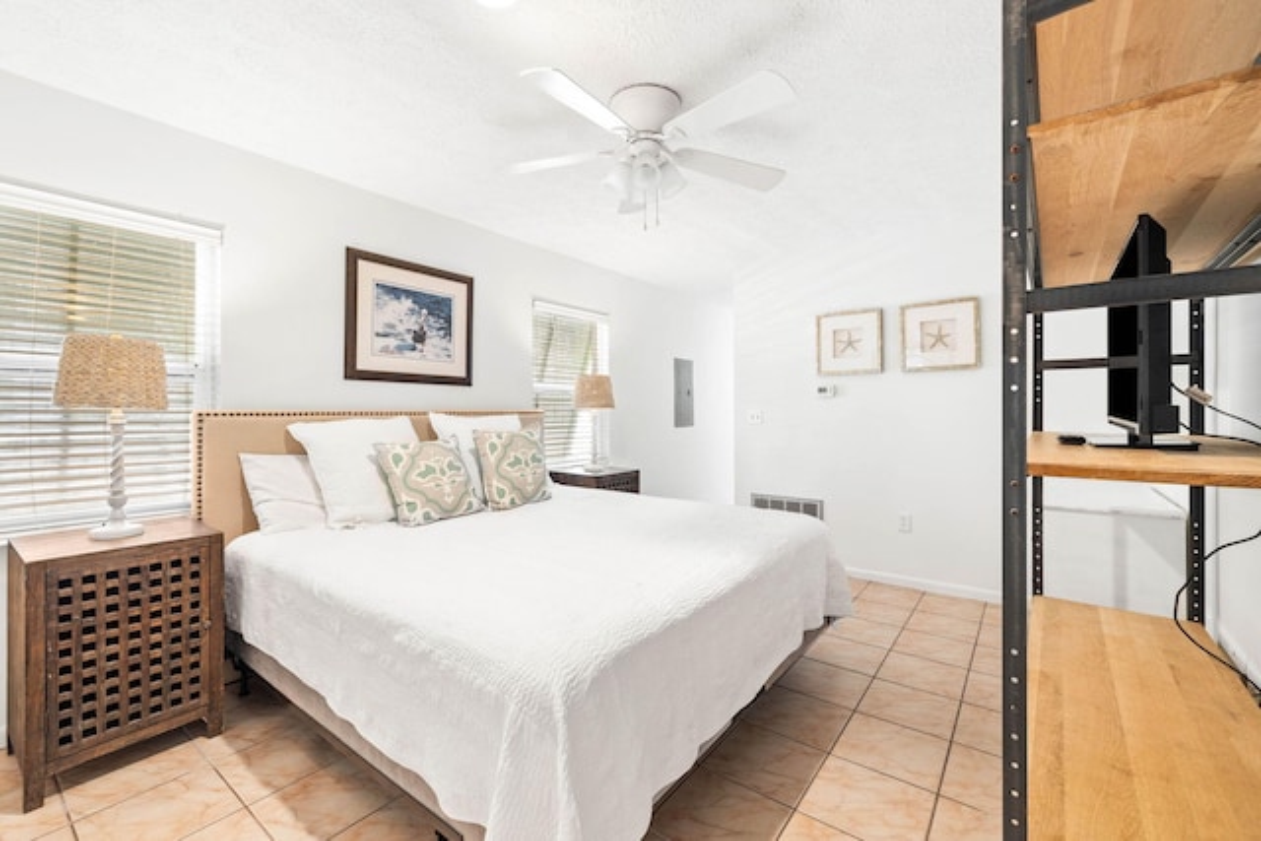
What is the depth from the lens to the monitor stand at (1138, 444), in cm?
108.7
